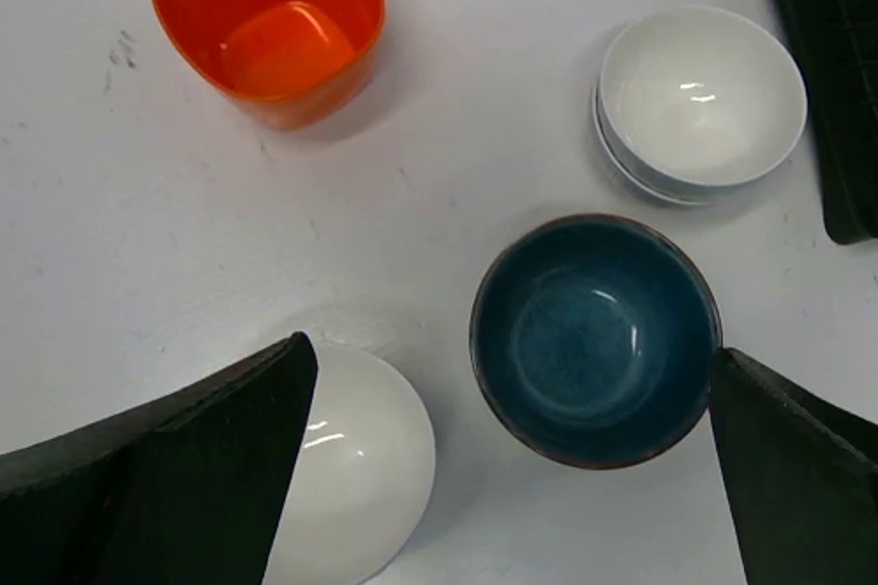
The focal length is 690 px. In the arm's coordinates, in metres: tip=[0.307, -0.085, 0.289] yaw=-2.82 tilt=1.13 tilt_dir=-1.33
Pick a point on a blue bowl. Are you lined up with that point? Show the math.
Blue bowl: at (596, 321)
Where the gripper would land if lowered straight down: (448, 413)
Gap right in the picture ≈ 0.089 m
Gap up in the picture ≈ 0.059 m
Picture right, in the arm's axes = (cos(yaw), sin(yaw)) = (cos(-2.82), sin(-2.82)) = (-0.949, -0.316)
Picture up, in the arm's axes = (-sin(yaw), cos(yaw)) = (0.316, -0.949)
Move = gap right · picture right + gap up · picture up = 0.089 · (-0.949, -0.316) + 0.059 · (0.316, -0.949) = (-0.066, -0.084) m
New position = tip + move = (0.307, -0.085) + (-0.066, -0.084) = (0.241, -0.169) m
Distance to move = √((-0.066)² + (-0.084)²) = 0.107 m
Lined up (within 0.02 m)? 0.107 ≥ 0.02, so no
